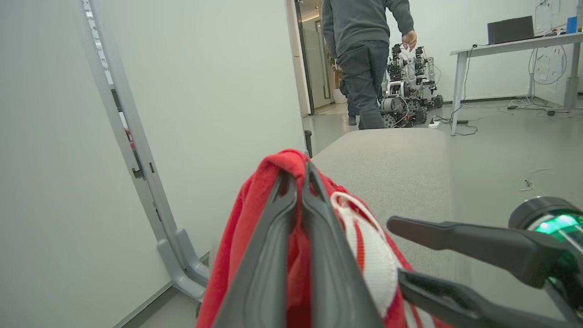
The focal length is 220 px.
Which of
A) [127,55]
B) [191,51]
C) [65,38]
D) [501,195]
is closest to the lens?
[65,38]

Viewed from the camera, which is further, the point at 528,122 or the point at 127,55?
the point at 528,122

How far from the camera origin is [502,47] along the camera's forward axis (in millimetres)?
1603

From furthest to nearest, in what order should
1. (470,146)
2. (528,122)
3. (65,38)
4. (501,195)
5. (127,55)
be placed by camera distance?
(528,122) → (470,146) → (501,195) → (127,55) → (65,38)

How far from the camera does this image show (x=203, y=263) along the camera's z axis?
2.849 ft

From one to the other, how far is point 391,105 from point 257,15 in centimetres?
187.4

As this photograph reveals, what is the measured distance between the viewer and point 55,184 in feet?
1.710

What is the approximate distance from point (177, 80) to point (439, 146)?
1008 millimetres

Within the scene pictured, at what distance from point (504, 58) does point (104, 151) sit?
3.707m

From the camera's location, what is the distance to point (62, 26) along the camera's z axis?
1.709ft

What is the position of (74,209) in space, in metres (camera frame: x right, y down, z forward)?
(-0.563, 0.137, 0.554)

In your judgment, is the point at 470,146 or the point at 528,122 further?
the point at 528,122

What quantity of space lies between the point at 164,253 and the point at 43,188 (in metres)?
0.381

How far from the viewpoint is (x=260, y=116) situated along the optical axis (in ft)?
3.801

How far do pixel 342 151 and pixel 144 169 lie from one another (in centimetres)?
71.5

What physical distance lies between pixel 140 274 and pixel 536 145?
233.3 cm

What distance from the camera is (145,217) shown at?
704 millimetres

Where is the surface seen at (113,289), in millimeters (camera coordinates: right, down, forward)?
(-520, 387, 622)

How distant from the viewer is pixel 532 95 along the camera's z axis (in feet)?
7.839

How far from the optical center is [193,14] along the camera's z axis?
0.828 meters

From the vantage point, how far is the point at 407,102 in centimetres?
260.6

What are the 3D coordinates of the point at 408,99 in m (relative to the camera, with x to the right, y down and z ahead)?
(1.375, -0.678, 2.615)

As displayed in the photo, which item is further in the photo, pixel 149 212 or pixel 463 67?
pixel 463 67
